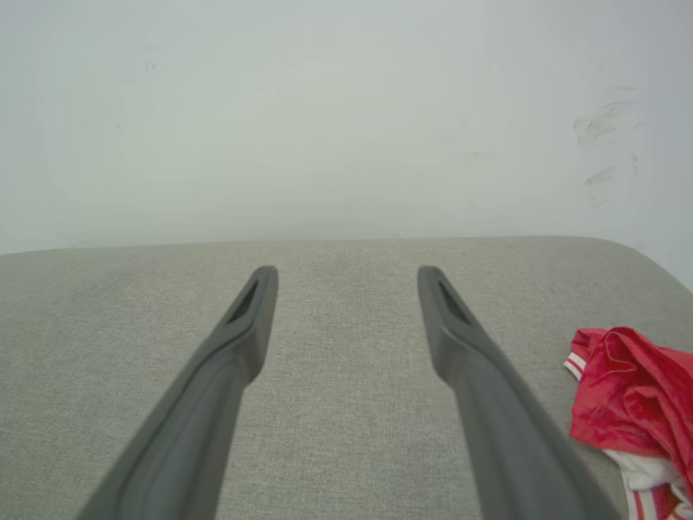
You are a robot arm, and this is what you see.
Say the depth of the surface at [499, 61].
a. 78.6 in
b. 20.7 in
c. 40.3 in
b
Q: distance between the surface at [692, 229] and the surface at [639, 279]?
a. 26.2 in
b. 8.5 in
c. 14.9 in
c
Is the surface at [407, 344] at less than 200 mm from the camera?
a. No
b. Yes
a
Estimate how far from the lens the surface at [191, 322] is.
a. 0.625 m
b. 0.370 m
b
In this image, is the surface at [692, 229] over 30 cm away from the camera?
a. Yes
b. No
a
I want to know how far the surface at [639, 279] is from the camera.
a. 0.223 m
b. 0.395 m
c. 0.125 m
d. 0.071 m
b
